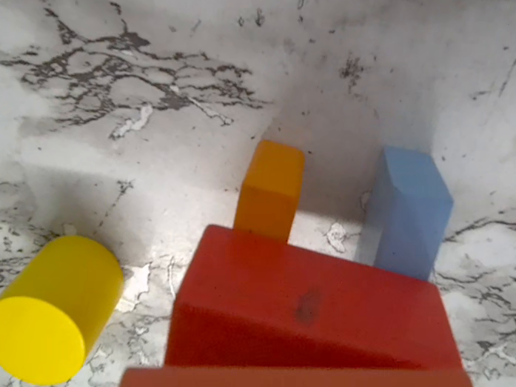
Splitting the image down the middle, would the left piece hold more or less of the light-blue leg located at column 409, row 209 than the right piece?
Less

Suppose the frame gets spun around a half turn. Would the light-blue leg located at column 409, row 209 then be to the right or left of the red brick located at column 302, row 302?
Left

